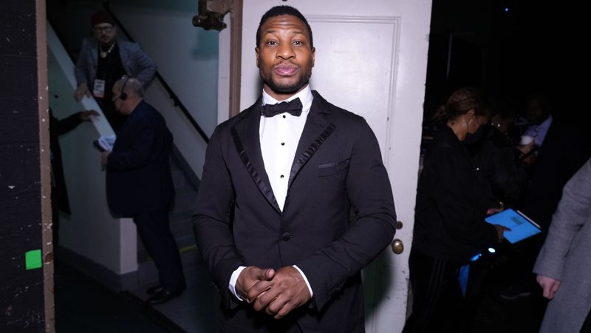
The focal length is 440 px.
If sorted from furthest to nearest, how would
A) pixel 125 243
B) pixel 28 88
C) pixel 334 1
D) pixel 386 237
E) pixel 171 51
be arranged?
pixel 171 51 > pixel 125 243 > pixel 334 1 > pixel 28 88 > pixel 386 237

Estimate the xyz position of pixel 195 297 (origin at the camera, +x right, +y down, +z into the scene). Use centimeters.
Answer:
(-89, 116, 392)

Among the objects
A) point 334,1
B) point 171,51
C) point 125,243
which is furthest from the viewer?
point 171,51

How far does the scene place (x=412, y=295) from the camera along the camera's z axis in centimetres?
292

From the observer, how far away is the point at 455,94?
2660 millimetres

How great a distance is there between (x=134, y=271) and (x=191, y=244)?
0.84 meters

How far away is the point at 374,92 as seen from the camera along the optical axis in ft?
6.84

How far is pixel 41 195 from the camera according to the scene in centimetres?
173

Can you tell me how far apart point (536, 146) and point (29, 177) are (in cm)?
450

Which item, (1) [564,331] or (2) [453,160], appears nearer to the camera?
(1) [564,331]

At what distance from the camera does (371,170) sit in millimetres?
1429

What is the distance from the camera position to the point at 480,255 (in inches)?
98.8

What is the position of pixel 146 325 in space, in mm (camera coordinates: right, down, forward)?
(-1147, 1227, 3398)

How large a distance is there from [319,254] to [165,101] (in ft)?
15.8

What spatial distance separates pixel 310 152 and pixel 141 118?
8.38ft

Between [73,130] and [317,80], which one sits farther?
[73,130]

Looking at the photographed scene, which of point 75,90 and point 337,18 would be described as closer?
point 337,18

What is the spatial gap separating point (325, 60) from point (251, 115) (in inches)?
26.5

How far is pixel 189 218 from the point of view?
16.6ft

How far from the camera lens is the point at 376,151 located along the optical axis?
147cm

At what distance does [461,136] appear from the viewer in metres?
2.60

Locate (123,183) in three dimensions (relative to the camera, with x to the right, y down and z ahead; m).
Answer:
(-1.42, 0.14, 3.65)

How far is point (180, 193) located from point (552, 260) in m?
4.06
